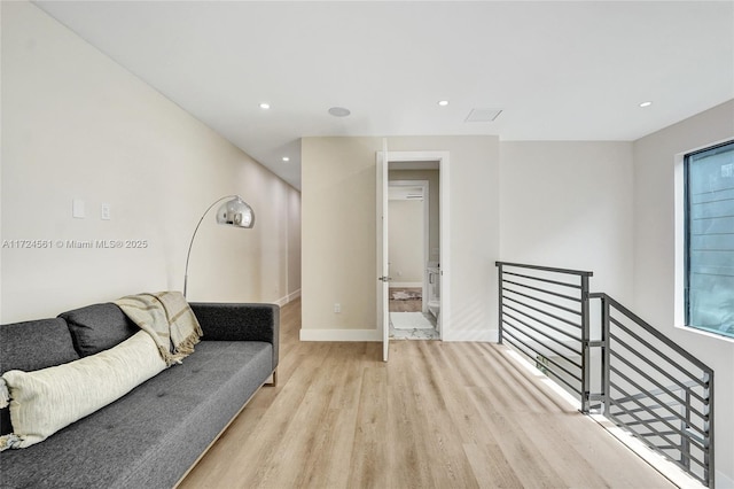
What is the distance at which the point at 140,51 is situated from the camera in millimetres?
2039

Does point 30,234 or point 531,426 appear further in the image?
point 531,426

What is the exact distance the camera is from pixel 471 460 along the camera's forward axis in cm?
162

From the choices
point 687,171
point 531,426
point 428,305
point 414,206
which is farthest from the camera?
point 414,206

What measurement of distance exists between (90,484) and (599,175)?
522 cm

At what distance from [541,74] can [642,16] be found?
0.63 m

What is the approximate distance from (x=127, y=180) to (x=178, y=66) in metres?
0.97

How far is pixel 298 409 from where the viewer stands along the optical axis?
2123 mm

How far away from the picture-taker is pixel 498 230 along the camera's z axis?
3652 millimetres

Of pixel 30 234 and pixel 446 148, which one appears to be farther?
pixel 446 148

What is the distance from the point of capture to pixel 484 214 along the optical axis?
365 centimetres

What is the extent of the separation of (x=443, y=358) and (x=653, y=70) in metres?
3.07

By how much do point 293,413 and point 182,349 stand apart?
90cm

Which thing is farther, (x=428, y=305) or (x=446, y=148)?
(x=428, y=305)

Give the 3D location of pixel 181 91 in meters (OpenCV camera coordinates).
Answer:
(-1.65, -1.37, 2.57)

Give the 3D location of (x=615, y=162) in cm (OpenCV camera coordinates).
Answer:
(331, -109, 383)

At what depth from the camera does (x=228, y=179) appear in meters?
3.82

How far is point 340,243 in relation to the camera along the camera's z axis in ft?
12.2

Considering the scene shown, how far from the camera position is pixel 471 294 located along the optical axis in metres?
3.64

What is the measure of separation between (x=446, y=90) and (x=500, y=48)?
1.91 ft

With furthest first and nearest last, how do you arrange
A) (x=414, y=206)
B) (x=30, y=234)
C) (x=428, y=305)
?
(x=414, y=206) → (x=428, y=305) → (x=30, y=234)

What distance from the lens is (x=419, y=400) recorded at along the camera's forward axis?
7.39ft

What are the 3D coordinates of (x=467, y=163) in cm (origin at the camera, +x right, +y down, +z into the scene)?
(128, -103, 366)
